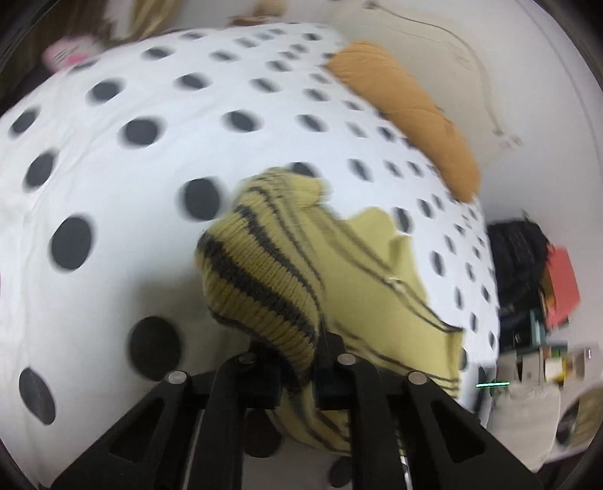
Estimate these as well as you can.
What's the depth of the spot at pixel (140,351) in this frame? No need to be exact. It's roughly 15 centimeters from the lens.
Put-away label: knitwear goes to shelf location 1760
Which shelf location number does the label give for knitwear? The label gives shelf location 1760 for knitwear.
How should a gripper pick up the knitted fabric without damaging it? Grip gently, without snagging the knit
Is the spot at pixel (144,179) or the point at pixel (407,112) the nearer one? The closer one is the spot at pixel (144,179).
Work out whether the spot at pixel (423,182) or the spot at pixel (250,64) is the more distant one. I think the spot at pixel (423,182).
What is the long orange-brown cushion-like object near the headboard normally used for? Resting or propping up the head
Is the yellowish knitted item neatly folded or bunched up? Bunched up
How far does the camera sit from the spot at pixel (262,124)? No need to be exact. Looks like 36 centimeters.
